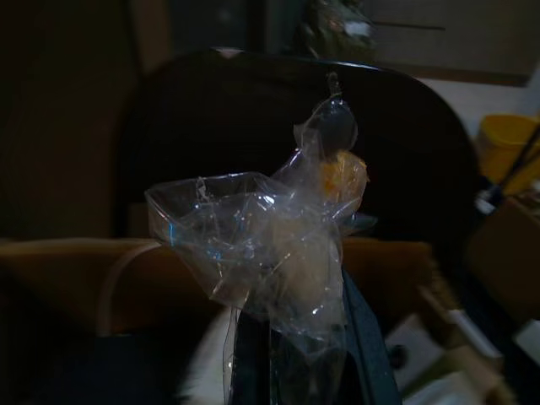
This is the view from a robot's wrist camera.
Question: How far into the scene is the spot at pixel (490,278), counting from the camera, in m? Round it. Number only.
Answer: 0.91

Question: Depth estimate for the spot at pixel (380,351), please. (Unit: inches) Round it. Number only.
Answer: 3

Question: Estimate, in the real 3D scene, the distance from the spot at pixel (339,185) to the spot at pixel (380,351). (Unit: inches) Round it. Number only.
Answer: 2

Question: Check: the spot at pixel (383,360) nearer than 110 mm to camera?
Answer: Yes.

